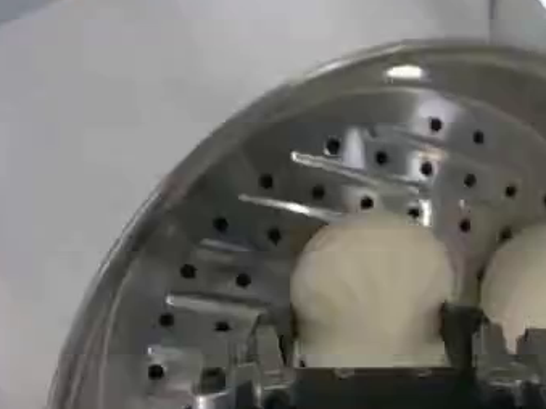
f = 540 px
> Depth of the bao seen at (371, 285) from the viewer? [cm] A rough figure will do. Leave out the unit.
18
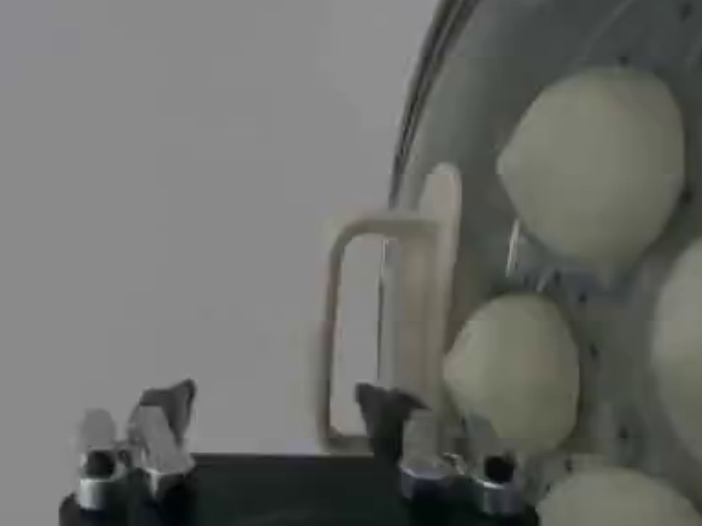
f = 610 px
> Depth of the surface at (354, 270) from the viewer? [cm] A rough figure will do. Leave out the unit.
56
